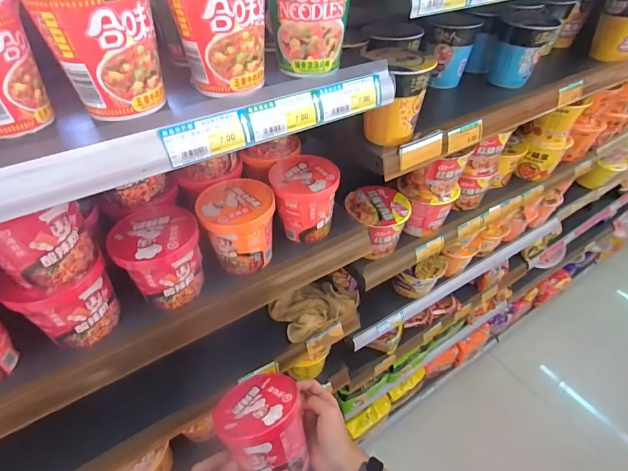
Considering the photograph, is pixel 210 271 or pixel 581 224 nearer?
pixel 210 271

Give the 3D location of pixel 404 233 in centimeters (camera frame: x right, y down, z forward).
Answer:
(20.8, -0.4, 84.6)

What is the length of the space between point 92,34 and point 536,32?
72.1 cm

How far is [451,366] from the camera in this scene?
1603 mm

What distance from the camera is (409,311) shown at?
1002 millimetres

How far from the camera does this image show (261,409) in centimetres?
48.1

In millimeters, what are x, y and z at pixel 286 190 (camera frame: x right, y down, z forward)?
(-43, -69, 573)

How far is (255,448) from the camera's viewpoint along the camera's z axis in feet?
1.48

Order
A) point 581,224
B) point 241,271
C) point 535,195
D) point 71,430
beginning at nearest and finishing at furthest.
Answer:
point 241,271, point 71,430, point 535,195, point 581,224

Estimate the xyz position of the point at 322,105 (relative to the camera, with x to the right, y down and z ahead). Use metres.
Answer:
(0.010, -0.152, 0.431)

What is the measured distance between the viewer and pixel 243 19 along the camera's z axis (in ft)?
1.18

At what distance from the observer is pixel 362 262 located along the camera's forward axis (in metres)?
0.76

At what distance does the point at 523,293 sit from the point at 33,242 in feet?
6.22

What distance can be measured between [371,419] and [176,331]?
1.01 m

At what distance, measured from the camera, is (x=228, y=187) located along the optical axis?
0.57 m

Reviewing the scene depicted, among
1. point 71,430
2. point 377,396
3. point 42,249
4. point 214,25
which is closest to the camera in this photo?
point 214,25

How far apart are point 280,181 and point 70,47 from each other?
319mm

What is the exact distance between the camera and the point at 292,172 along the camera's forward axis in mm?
601

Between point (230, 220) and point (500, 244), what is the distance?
92.5cm

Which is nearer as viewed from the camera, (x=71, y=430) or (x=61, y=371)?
(x=61, y=371)

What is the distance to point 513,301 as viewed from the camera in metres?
1.71

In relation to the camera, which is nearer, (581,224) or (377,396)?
(377,396)

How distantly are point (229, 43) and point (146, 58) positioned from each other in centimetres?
8.0
